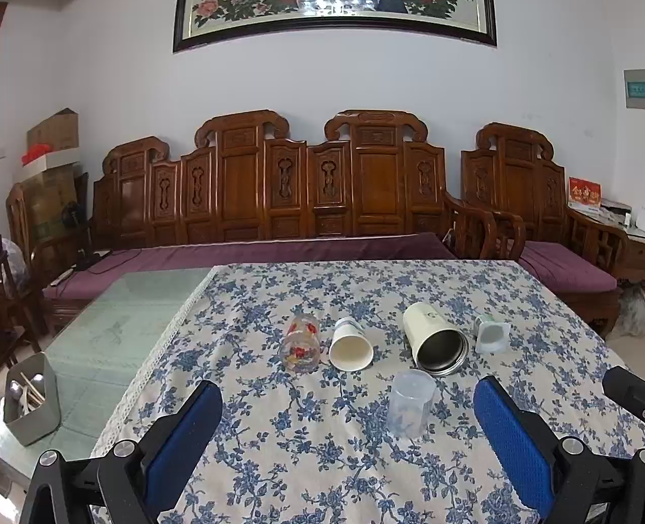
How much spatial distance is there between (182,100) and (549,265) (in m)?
2.04

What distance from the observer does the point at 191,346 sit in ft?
1.87

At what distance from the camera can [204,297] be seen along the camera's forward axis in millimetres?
755

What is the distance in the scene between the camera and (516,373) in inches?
17.46

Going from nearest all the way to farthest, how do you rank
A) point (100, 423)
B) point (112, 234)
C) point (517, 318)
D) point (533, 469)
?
point (533, 469)
point (100, 423)
point (517, 318)
point (112, 234)

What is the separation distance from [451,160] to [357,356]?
1.40 meters

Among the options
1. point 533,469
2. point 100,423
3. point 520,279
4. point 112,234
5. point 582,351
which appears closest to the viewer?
point 533,469

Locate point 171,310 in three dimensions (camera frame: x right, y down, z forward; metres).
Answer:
(-0.380, 0.112, 0.712)

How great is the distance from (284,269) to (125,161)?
1.44m

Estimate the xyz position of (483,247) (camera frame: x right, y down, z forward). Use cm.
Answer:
(57.7, -6.4, 102.5)

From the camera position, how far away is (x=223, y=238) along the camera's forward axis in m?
1.59

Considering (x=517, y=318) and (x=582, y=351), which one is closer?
(x=582, y=351)

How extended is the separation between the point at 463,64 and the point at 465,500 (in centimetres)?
185.1

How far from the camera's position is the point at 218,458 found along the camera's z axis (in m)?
0.34

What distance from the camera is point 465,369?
471 millimetres

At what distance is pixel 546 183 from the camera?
4.678 feet

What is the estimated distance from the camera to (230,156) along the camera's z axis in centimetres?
154.2

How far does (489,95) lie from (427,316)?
1.55 m

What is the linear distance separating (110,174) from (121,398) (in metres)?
1.71

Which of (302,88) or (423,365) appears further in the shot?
(302,88)

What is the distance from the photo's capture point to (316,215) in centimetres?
155.6

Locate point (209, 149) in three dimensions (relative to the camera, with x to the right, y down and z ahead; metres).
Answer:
(-0.614, -0.615, 1.542)

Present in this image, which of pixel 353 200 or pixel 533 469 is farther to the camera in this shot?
pixel 353 200
